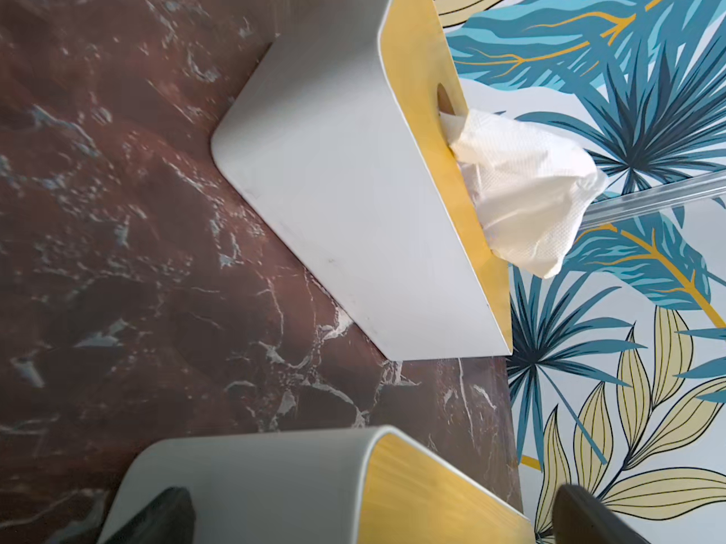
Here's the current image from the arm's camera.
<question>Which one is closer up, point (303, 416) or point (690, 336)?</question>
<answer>point (303, 416)</answer>
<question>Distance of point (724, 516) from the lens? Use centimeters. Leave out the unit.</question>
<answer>55</answer>
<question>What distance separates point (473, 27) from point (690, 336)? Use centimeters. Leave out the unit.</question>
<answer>61</answer>
